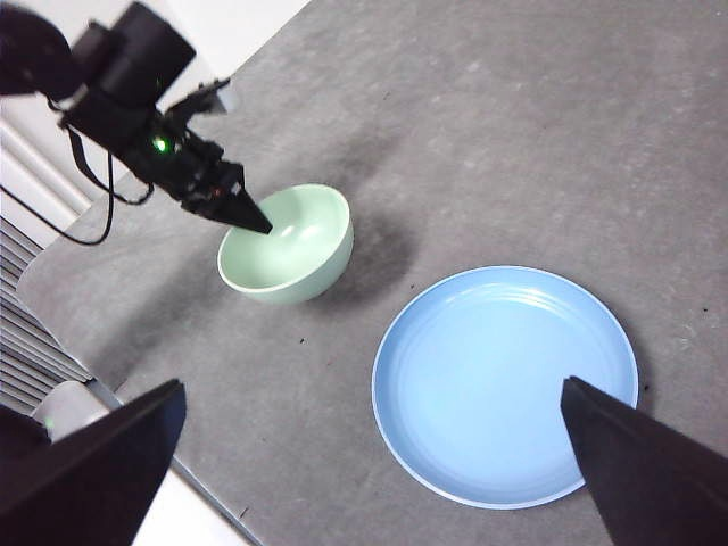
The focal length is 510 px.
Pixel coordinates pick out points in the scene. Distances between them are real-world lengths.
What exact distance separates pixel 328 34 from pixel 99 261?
50.7 cm

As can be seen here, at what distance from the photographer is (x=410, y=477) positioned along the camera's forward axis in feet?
1.300

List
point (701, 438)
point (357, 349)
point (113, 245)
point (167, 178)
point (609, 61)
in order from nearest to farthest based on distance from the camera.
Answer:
point (701, 438)
point (167, 178)
point (357, 349)
point (609, 61)
point (113, 245)

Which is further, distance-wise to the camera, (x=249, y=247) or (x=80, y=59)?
(x=249, y=247)

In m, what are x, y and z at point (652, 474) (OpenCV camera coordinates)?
(0.048, 0.035, 0.088)

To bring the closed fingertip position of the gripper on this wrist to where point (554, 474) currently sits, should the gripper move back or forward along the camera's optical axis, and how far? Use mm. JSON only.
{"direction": "forward", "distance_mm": 237}

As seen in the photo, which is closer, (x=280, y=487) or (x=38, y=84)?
(x=38, y=84)

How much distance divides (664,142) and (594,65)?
153 millimetres

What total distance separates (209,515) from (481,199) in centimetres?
39.0

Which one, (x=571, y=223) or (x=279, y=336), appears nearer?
(x=571, y=223)

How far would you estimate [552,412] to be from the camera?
0.388m

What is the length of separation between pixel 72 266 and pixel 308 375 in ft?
1.411

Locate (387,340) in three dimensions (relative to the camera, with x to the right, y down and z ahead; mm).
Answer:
(12, 60, 445)

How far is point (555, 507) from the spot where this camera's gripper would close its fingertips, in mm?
294

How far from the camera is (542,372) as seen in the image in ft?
1.335

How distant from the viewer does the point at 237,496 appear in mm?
432

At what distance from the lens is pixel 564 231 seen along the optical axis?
48.0 cm

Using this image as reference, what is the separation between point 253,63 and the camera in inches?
34.89

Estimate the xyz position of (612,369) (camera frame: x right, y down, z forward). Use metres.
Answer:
(0.178, 0.073, 0.383)

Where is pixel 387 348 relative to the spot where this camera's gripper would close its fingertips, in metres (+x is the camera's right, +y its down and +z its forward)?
(0.011, 0.037, 0.320)

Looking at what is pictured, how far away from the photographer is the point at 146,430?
0.104 metres

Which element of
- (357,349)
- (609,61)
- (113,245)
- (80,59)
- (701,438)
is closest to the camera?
(701,438)

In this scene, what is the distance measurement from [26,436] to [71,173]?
1.071 meters

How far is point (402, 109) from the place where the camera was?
2.202 feet

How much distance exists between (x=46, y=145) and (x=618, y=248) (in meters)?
1.384

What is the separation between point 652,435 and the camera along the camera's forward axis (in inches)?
3.61

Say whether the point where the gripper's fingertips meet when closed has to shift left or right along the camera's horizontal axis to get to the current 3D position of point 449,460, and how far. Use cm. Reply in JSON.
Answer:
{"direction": "right", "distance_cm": 5.7}
